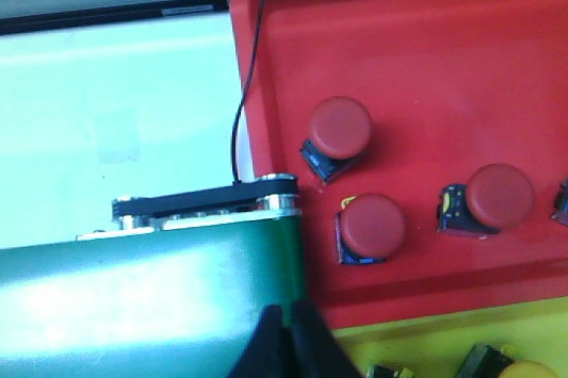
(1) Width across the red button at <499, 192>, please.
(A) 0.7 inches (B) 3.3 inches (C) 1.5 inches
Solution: (C)
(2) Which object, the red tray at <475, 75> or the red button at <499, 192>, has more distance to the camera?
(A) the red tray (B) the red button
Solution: (A)
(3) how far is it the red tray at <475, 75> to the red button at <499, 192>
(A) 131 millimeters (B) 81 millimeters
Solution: (A)
